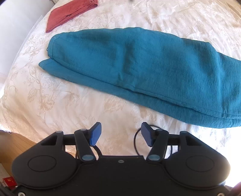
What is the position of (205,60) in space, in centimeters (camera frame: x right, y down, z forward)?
(24.0, -10.9, 24.0)

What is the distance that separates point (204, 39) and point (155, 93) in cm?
29.8

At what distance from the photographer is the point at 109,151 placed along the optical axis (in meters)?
0.265

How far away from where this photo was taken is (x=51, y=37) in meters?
0.403

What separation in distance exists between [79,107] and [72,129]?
66 mm

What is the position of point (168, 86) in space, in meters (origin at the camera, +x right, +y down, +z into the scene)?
(0.117, -0.030, 0.263)

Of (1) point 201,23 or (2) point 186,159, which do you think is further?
(1) point 201,23

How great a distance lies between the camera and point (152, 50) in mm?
288

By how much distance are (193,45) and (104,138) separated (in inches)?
14.46

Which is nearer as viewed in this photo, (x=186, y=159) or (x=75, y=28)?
(x=186, y=159)

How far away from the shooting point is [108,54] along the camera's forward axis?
1.011ft

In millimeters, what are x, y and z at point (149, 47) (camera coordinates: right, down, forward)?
(78, -145, 288)

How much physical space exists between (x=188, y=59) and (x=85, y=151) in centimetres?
31.8

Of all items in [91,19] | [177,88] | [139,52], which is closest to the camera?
[177,88]

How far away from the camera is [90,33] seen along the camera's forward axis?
12.31 inches

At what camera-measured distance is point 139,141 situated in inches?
10.14

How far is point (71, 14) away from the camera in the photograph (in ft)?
1.316

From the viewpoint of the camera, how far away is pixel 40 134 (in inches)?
12.37

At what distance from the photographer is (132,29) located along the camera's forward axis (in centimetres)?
28.1

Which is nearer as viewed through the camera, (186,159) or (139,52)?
(186,159)

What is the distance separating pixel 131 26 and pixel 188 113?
33.2 cm

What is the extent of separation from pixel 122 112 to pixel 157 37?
23.6 centimetres

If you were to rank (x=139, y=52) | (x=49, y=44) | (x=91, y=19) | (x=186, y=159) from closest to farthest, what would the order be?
(x=186, y=159)
(x=139, y=52)
(x=49, y=44)
(x=91, y=19)
